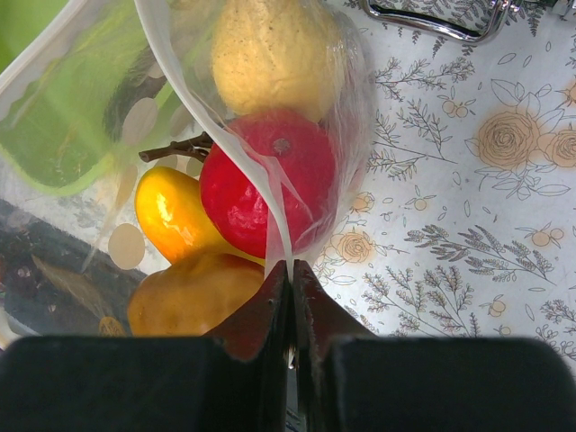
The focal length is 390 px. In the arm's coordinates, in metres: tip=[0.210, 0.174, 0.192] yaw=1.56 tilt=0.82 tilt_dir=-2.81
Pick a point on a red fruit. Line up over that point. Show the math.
Red fruit: at (283, 137)
Spot straight below the gripper: (371, 217)
Gap right in the picture ≈ -0.012 m
Gap up in the picture ≈ 0.052 m
Picture right, in the arm's axes = (cos(yaw), sin(yaw)) = (cos(1.56), sin(1.56)) = (0.011, 1.000)
Picture up, in the arm's axes = (-sin(yaw), cos(yaw)) = (-1.000, 0.011)
Move = gap right · picture right + gap up · picture up = -0.012 · (0.011, 1.000) + 0.052 · (-1.000, 0.011) = (-0.052, -0.011) m
Goal = tip + move = (0.210, 0.174) + (-0.052, -0.011) = (0.158, 0.163) m
Length of the move = √((-0.052)² + (-0.011)²) = 0.053 m
Lined up to begin with (within 0.02 m)? 0.053 ≥ 0.02, so no
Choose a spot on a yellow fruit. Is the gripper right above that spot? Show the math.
Yellow fruit: at (275, 45)
Spot straight below the gripper: (371, 217)
Gap right in the picture ≈ -0.022 m
Gap up in the picture ≈ 0.096 m
Picture right, in the arm's axes = (cos(yaw), sin(yaw)) = (cos(1.56), sin(1.56)) = (0.011, 1.000)
Picture up, in the arm's axes = (-sin(yaw), cos(yaw)) = (-1.000, 0.011)
Move = gap right · picture right + gap up · picture up = -0.022 · (0.011, 1.000) + 0.096 · (-1.000, 0.011) = (-0.096, -0.021) m
Goal = tip + move = (0.210, 0.174) + (-0.096, -0.021) = (0.114, 0.153) m
Length of the move = √((-0.096)² + (-0.021)²) = 0.098 m
Lined up (within 0.02 m)? 0.098 ≥ 0.02, so no
